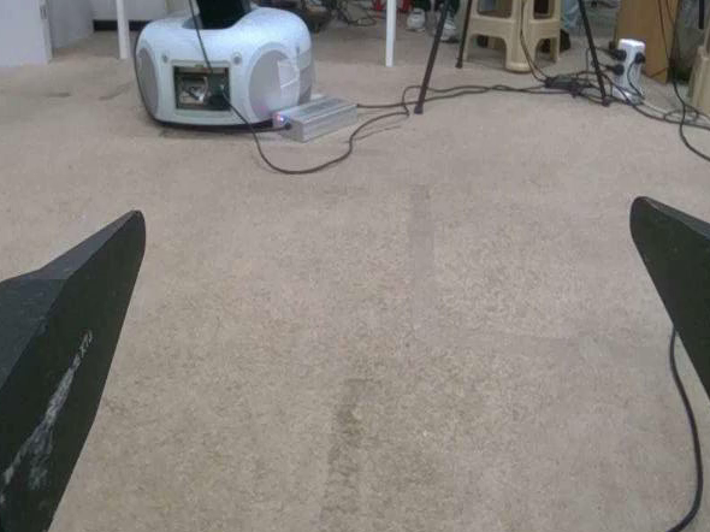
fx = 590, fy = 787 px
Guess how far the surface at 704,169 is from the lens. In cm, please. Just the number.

151.0

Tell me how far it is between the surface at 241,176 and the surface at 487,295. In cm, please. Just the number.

68.0

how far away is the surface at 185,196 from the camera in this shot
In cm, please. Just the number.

133.8

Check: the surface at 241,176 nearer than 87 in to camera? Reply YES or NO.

YES

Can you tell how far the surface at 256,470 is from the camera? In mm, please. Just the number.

727

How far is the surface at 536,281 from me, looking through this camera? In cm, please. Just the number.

108.4

